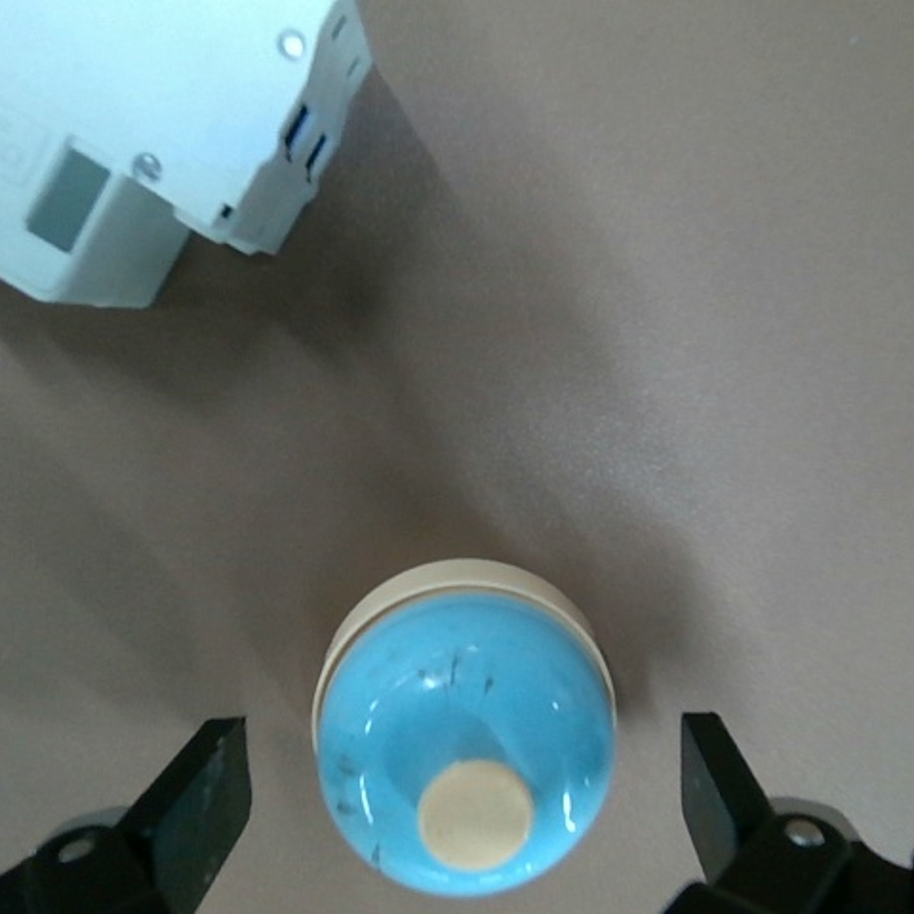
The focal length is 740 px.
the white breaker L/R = left
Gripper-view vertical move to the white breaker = up
